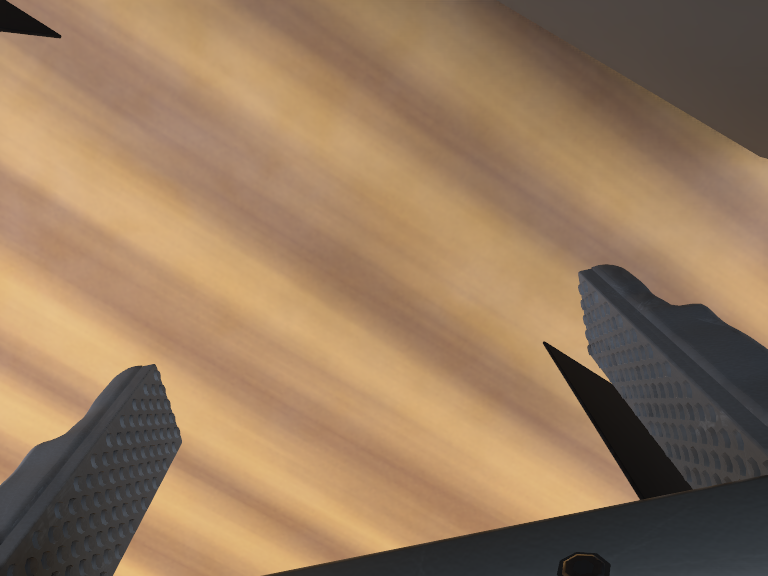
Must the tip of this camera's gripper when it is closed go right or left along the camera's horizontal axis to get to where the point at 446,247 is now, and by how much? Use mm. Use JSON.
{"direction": "right", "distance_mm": 26}

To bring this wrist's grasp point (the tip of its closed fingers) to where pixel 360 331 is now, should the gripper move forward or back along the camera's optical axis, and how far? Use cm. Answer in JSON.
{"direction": "forward", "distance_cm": 8.1}

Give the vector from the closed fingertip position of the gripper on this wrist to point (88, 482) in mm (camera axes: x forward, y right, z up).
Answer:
(-47, -55, -19)

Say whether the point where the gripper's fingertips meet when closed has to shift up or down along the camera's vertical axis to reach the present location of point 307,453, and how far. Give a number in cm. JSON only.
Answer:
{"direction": "down", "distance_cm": 4.7}

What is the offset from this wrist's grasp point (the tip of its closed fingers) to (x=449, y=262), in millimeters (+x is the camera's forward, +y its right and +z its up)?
(74, 27, 28)

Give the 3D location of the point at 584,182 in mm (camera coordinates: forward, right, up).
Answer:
(251, 71, 38)

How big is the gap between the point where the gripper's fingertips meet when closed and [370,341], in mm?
83

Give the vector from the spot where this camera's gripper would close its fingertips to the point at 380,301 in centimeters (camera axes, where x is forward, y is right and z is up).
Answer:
(7.8, 0.1, 1.4)

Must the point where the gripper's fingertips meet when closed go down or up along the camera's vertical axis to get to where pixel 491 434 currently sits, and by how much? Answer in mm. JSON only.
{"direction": "down", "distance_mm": 39}

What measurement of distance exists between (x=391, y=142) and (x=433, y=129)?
0.015 m

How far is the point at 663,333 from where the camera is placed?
133 mm

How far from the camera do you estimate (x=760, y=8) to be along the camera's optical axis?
104mm

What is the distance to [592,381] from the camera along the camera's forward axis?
203 millimetres

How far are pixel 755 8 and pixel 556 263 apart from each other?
6.23 inches

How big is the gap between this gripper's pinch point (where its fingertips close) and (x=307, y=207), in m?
0.086

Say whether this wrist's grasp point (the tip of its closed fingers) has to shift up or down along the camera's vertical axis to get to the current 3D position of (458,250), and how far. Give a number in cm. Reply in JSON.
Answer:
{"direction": "up", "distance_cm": 3.2}

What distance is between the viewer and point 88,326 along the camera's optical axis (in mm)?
264

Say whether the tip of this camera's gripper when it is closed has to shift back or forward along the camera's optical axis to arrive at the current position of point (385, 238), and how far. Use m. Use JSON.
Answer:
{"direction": "forward", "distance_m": 0.071}

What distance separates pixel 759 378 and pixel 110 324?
0.223 metres

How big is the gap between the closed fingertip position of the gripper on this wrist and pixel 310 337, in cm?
8.6
